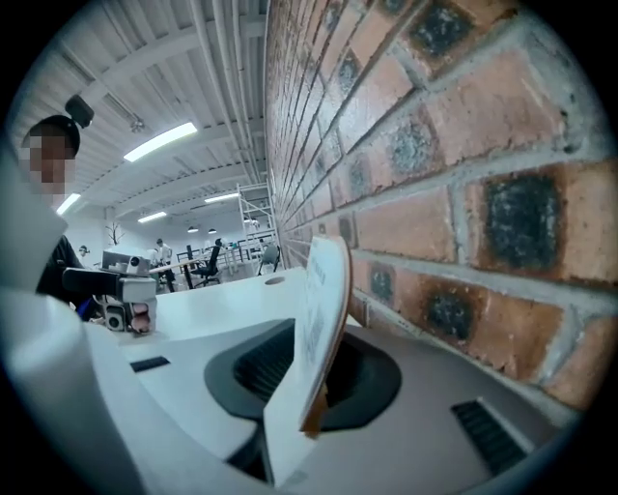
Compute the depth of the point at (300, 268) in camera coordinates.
0.47 meters
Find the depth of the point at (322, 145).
0.22 meters
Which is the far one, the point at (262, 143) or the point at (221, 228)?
the point at (221, 228)
